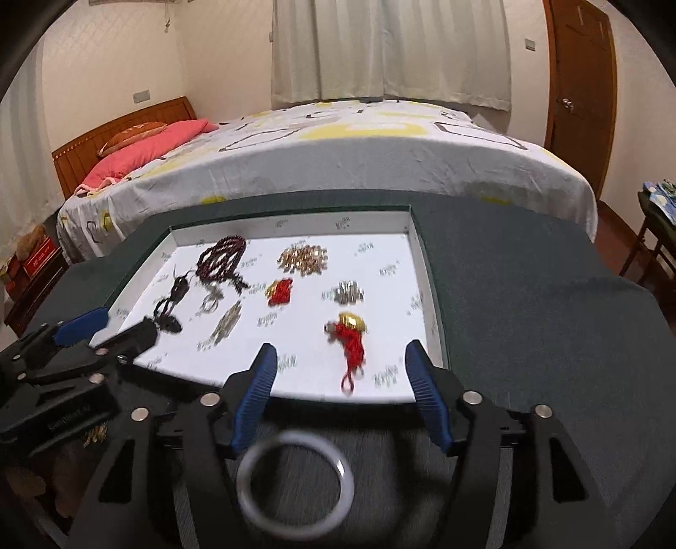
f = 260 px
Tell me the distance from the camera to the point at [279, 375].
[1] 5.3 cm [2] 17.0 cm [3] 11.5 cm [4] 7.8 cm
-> 2
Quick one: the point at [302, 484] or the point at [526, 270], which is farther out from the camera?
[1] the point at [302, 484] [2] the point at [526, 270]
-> 2
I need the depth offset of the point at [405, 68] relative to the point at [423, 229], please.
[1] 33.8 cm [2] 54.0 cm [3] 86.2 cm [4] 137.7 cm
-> 3
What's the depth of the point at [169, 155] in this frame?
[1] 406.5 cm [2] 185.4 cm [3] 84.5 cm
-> 3
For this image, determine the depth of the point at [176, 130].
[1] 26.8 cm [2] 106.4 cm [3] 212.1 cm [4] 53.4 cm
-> 2
